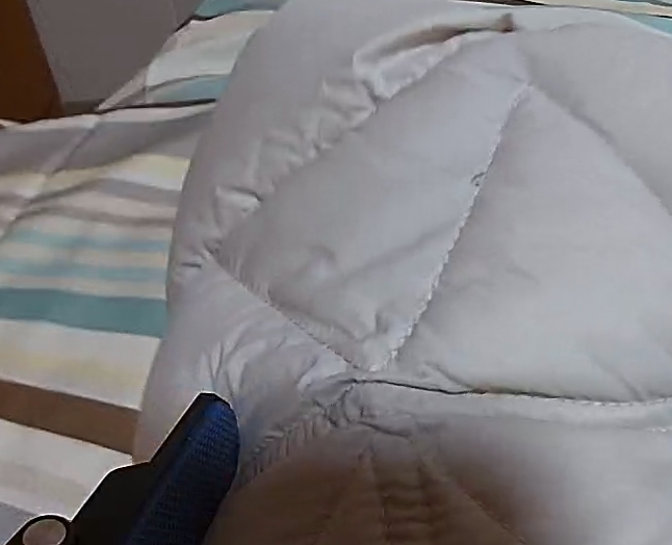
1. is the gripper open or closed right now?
can't tell, only one finger shows
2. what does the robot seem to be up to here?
it seems to be handling a pale quilted garment, maybe to fold or straighten it.
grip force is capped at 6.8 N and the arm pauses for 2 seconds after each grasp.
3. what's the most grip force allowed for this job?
the grip force is capped at 6.8 N.
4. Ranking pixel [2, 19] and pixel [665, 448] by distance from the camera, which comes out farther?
Pixel [2, 19]
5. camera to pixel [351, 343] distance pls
Around 10.6 cm
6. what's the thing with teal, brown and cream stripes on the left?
it looks like a striped bedspread or blanket.
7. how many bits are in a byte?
eight bits
